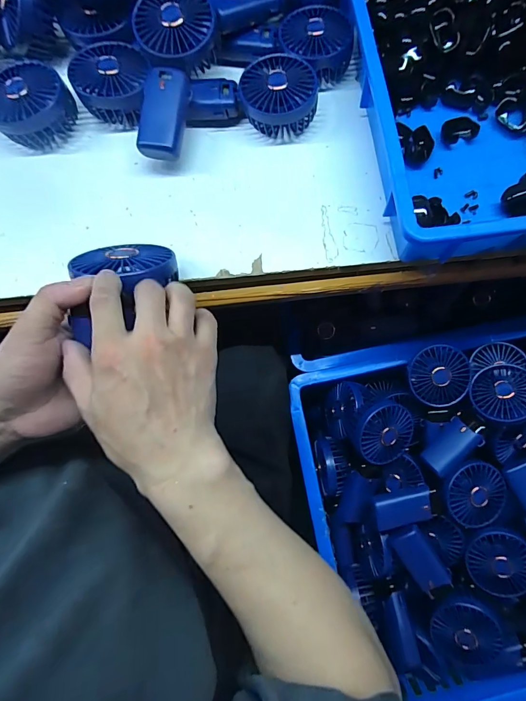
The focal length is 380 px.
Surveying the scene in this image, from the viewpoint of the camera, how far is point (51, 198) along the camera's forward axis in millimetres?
462

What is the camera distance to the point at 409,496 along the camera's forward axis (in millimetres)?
478

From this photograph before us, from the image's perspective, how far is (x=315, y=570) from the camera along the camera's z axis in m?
0.27

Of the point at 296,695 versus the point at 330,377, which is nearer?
the point at 296,695

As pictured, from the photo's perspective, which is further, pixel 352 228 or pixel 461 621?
pixel 461 621

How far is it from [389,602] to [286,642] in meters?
0.33

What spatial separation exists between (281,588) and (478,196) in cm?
43.1

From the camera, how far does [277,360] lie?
518 millimetres

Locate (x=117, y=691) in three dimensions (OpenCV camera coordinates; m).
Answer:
(-0.061, 0.152, 0.186)

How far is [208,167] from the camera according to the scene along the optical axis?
0.45 m

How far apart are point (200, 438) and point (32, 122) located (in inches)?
15.76

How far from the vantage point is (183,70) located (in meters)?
0.41

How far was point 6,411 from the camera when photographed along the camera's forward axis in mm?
308

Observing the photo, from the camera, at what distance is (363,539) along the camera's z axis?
54.2 centimetres

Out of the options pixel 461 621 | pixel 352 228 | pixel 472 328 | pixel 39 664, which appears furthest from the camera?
pixel 472 328

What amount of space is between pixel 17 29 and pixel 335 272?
454 mm

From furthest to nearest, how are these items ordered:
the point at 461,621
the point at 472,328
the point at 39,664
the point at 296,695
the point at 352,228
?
1. the point at 472,328
2. the point at 461,621
3. the point at 352,228
4. the point at 296,695
5. the point at 39,664

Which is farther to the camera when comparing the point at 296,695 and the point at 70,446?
the point at 70,446

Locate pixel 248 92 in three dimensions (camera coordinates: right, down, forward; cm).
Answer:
(-0.8, -29.1, 42.1)

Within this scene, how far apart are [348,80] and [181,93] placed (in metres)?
0.21

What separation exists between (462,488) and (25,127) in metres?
0.68

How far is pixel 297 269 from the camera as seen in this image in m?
0.40

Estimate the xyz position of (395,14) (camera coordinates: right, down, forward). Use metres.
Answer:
(0.164, -0.402, 0.415)
